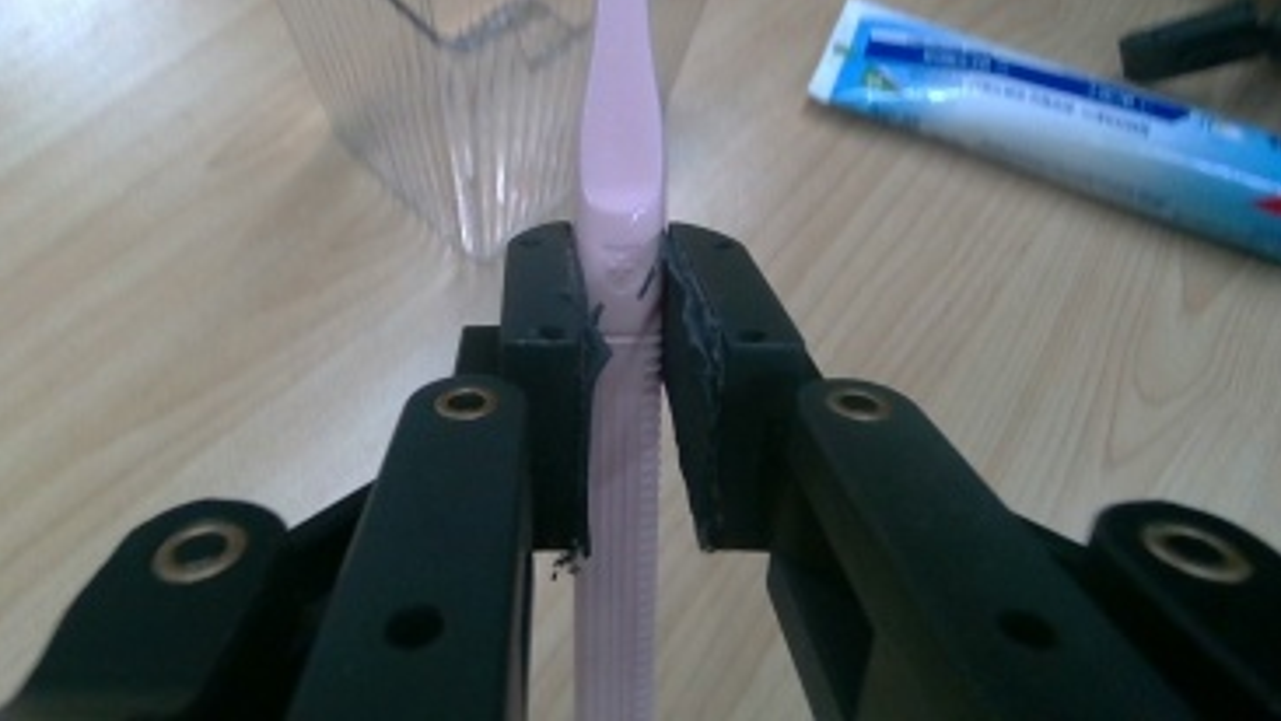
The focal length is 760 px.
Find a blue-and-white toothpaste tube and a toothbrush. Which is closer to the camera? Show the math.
Blue-and-white toothpaste tube: at (1202, 169), depth ≈ 25.7 cm
Toothbrush: at (617, 211), depth ≈ 9.4 cm
Depths: 9.4 < 25.7
Closer to the camera: toothbrush
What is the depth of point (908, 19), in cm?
29.4
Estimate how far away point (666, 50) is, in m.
0.234
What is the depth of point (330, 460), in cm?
22.3
